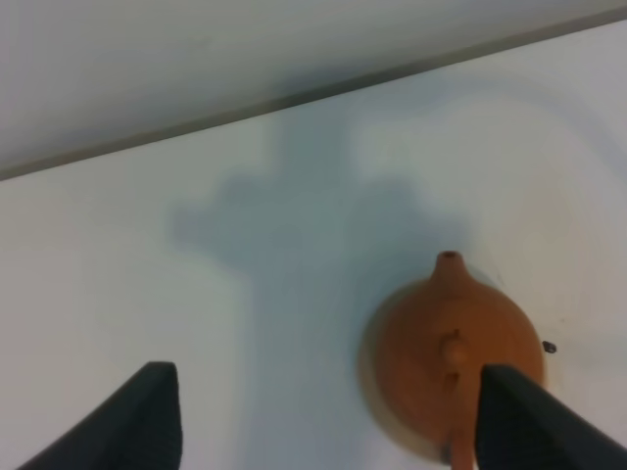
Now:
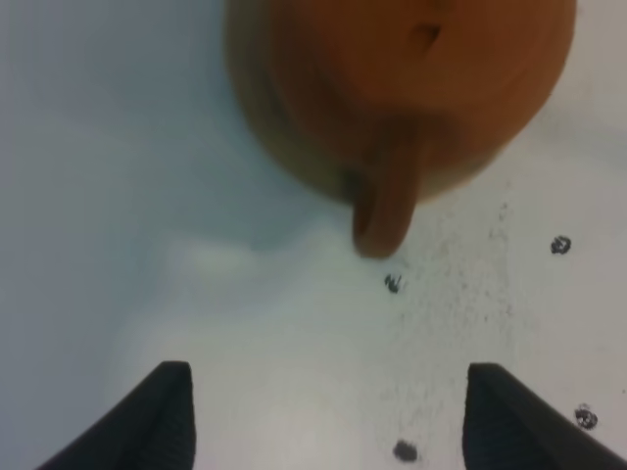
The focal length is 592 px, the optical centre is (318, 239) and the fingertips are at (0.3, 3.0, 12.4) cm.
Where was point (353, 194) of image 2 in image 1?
[448, 459]
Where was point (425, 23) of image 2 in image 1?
[450, 373]
